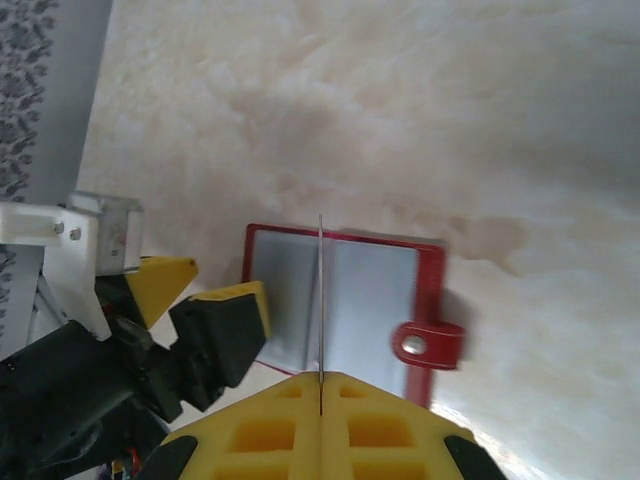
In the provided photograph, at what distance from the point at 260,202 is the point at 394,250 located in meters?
0.12

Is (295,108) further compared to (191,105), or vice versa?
(191,105)

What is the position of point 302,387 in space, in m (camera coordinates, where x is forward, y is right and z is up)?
(0.082, -0.004, -0.030)

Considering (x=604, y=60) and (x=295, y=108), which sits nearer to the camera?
(x=604, y=60)

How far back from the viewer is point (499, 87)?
204mm

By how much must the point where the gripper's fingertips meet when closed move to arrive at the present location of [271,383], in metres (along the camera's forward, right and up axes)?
(0.205, -0.038, -0.070)

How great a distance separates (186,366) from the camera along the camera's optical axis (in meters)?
0.22

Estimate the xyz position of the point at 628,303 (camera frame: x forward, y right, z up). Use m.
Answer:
(0.169, 0.134, -0.026)

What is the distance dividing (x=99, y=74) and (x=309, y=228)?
1.325 feet

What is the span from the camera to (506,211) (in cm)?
20.0

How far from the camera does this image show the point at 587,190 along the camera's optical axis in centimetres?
17.9

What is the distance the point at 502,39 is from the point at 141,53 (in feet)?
1.27

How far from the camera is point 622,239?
17.1cm

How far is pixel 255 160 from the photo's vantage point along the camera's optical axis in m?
0.31

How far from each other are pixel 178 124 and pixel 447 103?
0.27 meters

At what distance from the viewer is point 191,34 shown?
0.37 m

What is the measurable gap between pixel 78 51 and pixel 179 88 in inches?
10.19

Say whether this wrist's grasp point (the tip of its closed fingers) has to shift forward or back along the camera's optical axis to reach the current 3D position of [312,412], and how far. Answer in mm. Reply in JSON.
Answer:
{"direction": "back", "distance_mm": 22}

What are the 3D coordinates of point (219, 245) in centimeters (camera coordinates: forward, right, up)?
(33.9, -8.7, -0.1)

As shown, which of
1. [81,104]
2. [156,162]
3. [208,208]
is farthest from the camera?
[81,104]

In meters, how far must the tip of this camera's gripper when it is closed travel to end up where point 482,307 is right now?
0.14

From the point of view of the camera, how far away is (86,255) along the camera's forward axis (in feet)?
0.66

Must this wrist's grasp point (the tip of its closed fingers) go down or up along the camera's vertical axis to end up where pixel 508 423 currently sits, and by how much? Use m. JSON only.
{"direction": "down", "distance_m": 0.055}

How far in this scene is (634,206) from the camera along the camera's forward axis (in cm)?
16.9

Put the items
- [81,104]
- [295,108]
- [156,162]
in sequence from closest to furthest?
1. [295,108]
2. [156,162]
3. [81,104]

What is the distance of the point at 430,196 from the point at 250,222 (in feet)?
0.49

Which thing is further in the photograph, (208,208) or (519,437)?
(208,208)
